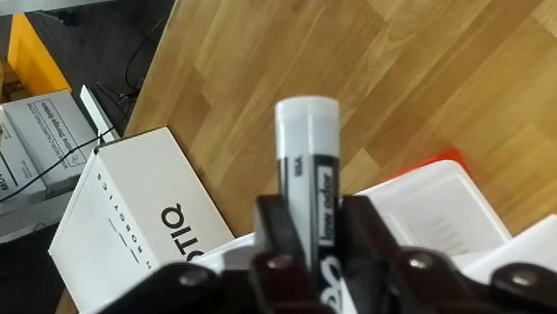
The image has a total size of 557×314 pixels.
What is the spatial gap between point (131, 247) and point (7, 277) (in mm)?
1533

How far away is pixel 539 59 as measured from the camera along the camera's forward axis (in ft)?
1.463

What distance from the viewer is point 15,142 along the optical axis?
2.339 meters

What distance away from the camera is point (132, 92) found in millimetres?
2264

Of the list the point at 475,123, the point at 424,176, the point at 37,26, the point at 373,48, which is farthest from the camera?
the point at 37,26

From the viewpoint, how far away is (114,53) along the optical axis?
2.295 m

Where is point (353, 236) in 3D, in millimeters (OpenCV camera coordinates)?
(19, 20, 159)

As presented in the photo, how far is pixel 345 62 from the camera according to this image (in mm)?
569

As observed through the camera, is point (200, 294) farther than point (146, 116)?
No

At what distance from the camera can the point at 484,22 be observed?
0.467 meters

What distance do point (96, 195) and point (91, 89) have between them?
6.009 ft

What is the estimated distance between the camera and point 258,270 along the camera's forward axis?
12.5 centimetres

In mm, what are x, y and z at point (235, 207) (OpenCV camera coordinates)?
(-54, 63, 751)

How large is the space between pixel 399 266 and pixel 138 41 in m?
2.125

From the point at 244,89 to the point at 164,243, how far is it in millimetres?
205

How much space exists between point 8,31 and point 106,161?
273.0cm

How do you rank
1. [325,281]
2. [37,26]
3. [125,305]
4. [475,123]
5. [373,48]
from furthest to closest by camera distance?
[37,26] > [373,48] > [475,123] > [325,281] > [125,305]

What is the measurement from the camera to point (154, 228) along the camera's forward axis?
0.717 metres

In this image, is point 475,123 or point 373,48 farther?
point 373,48

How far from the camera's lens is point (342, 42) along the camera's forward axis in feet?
1.850

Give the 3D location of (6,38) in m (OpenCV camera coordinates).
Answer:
(-1.453, -0.633, 3.126)

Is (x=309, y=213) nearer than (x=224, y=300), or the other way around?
(x=224, y=300)

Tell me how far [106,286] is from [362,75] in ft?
1.564
